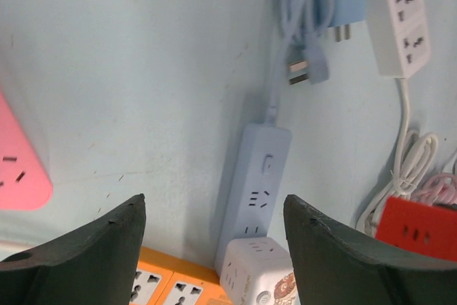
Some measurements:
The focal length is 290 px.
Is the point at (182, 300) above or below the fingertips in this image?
below
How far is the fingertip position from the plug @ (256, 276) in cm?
13.3 cm
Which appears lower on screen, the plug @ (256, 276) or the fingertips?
the plug @ (256, 276)
